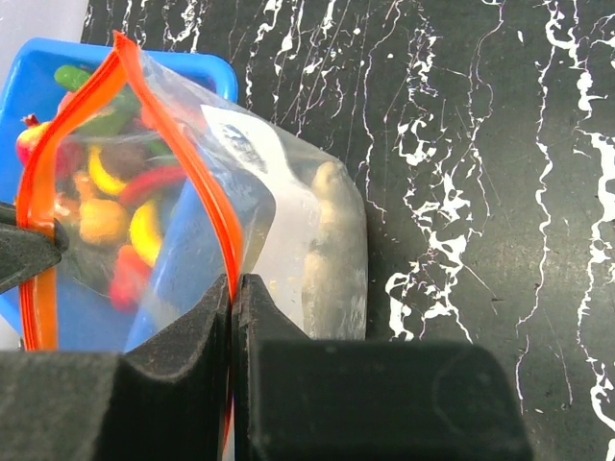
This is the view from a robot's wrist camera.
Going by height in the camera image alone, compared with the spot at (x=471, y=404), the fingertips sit higher.
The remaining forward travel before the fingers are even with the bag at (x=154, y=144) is 4.5 cm.
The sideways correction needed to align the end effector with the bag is 3.0 cm to the left.
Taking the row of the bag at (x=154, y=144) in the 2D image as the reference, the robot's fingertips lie below it.
